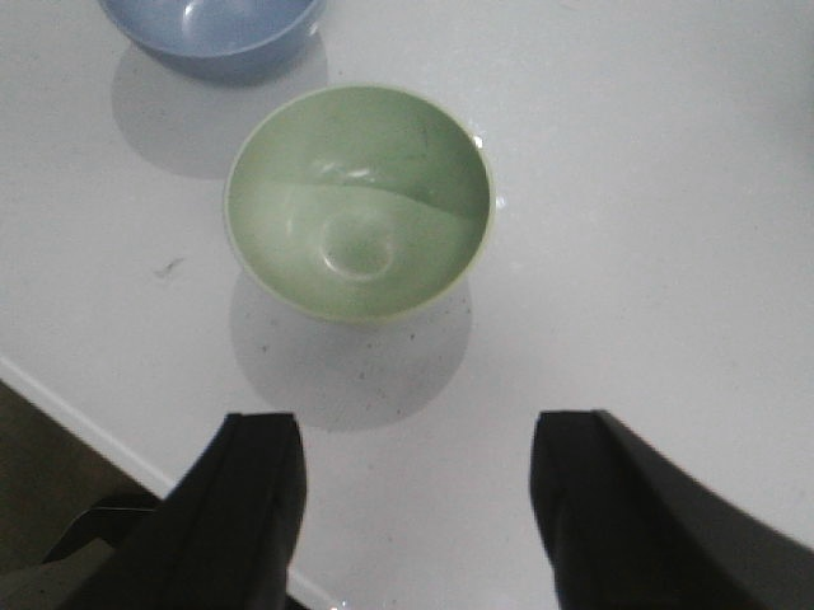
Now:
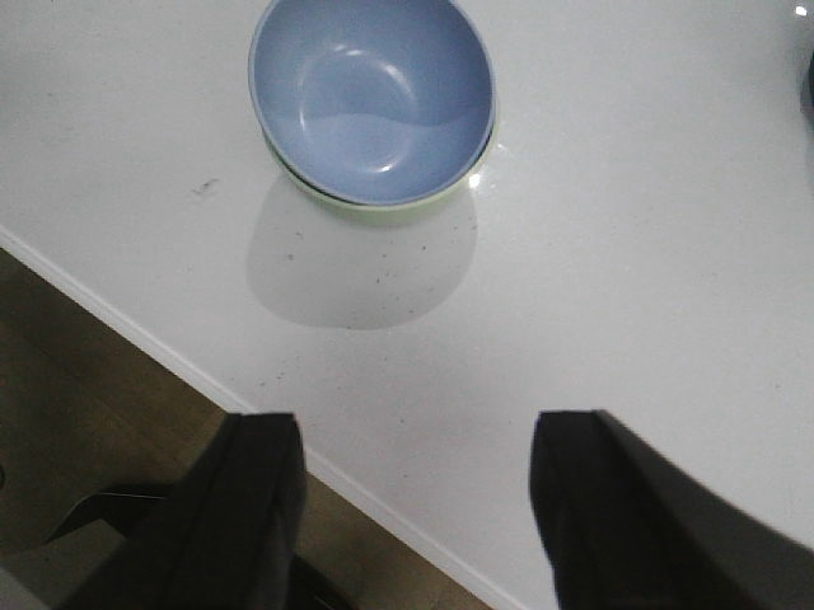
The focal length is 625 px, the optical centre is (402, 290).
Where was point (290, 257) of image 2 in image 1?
[265, 350]
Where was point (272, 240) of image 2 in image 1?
[245, 331]
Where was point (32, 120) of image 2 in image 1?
out of view
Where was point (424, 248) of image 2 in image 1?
[412, 336]
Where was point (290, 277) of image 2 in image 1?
[265, 374]
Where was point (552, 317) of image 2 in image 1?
hidden
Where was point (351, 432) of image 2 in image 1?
[335, 557]
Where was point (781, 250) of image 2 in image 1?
[808, 332]
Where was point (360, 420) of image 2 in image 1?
[344, 541]
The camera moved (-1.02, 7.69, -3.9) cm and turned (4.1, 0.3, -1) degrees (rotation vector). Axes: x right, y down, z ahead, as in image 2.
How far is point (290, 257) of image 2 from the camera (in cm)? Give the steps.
Match in image 1: (265, 350)
Lens distortion: small
Corrected for the turn = (265, 350) rotated by (-4.1, -0.3, 1) degrees = (259, 393)
Disparity in y = 393 − 257 = 136 px
Pixels from centre = 393 − 290 = 103 px
Depth = (focal length × move down − pixels from centre × move ahead) ÷ disparity = (625 × 7.69 − 103 × (-3.9)) ÷ 136 = (4806.25 − (-401.7)) ÷ 136 = 5207.95 ÷ 136 = 38.3 cm
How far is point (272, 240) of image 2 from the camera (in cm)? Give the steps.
Match in image 1: (245, 331)
Lens distortion: small
Corrected for the turn = (245, 331) rotated by (-4.1, -0.3, 1) degrees = (239, 373)
Disparity in y = 373 − 240 = 133 px
Pixels from centre = 373 − 290 = 83 px
Depth = (focal length × move down − pixels from centre × move ahead) ÷ disparity = (625 × 7.69 − 83 × (-3.9)) ÷ 133 = (4806.25 − (-323.7)) ÷ 133 = 5129.95 ÷ 133 = 38.6 cm
